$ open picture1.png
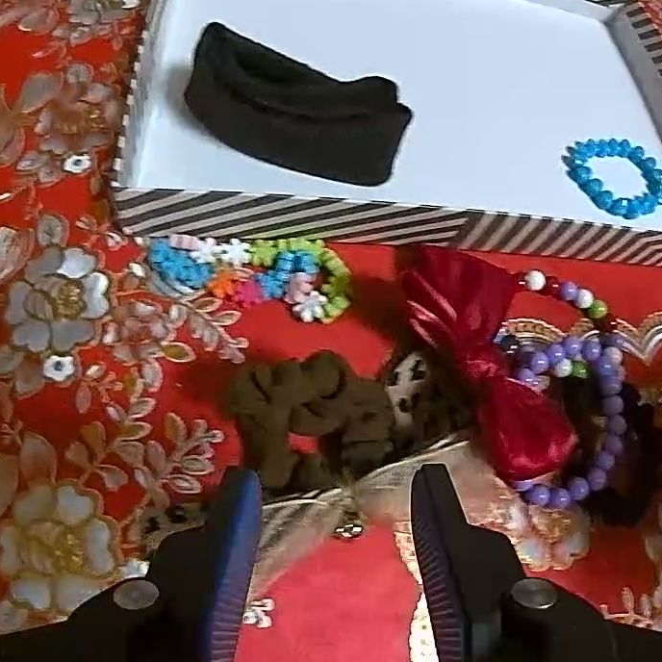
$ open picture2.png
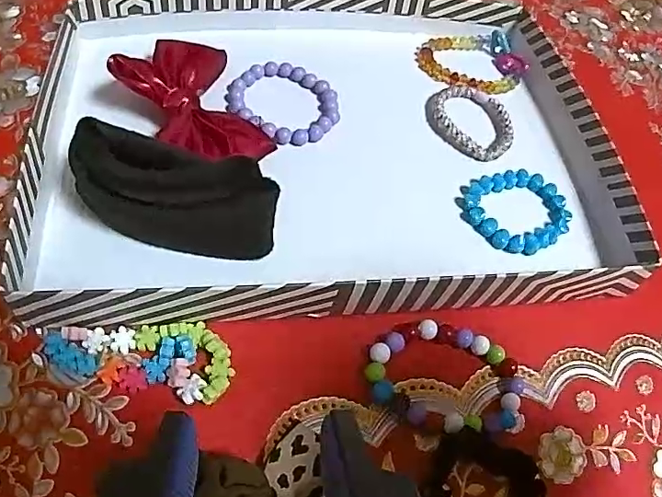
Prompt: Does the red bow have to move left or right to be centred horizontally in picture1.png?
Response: Left

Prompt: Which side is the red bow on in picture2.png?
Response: Left

